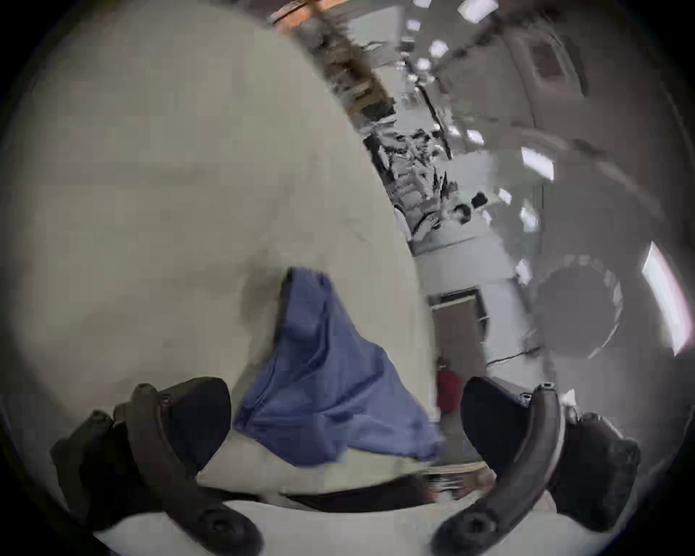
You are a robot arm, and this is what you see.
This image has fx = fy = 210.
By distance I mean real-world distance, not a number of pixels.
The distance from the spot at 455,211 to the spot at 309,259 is 269 cm.
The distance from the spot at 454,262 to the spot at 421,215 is 110 cm.
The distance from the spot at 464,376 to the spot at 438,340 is 32 cm.
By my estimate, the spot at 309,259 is 21 cm from the camera.
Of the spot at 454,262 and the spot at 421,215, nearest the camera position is the spot at 421,215.
